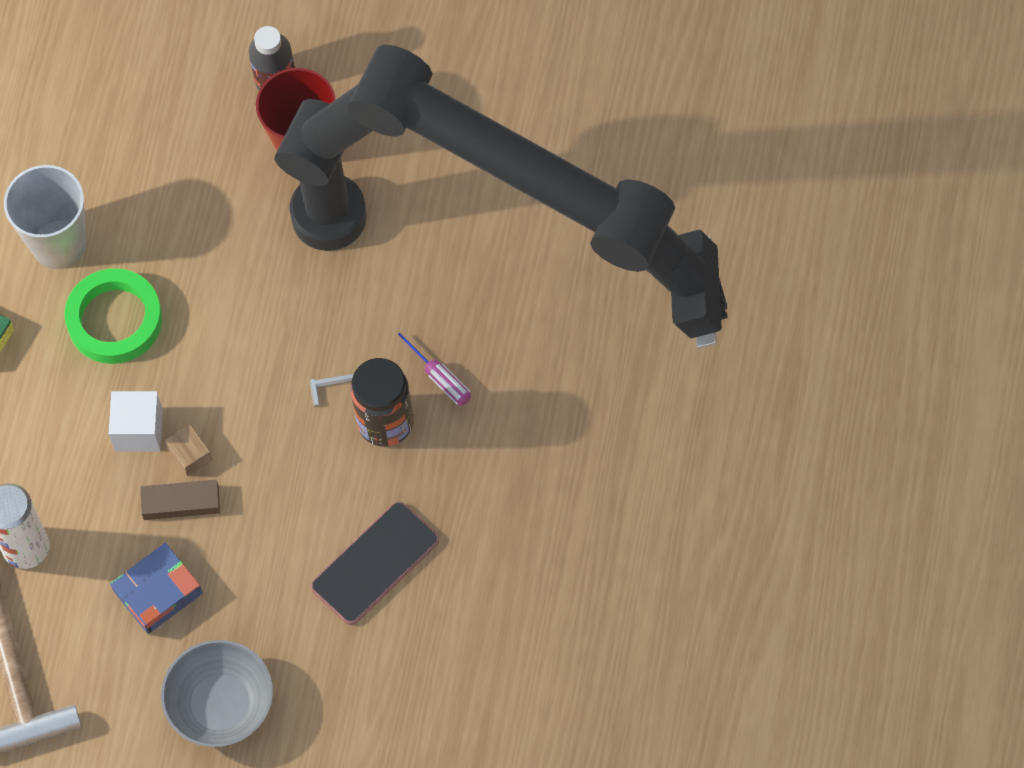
How far is the block at pixel (180,499) from me, looking through this camera? No need to be exact. Say it as you would aloud.
Four hundred four centimetres.

How far from the camera would you say the jar at pixel (382,402) is? No need to be exact. Say it as you would aloud.
Three hundred ninety-seven centimetres.

What depth would a depth sensor at the camera report for the box at pixel (156,588)? No need to be exact. Say it as you would aloud.
Three hundred ninety-nine centimetres.

Depth reading at pixel (502,331)? No need to be exact. Say it as you would aloud.
Four hundred thirteen centimetres.

Tell me how far into the scene pixel (758,183) sits, measured from the camera. No need to be exact. Say it as you would aloud.
Four hundred nineteen centimetres.

Less than 200 centimetres from the camera: is that where pixel (462,545) is? True or false?
False.

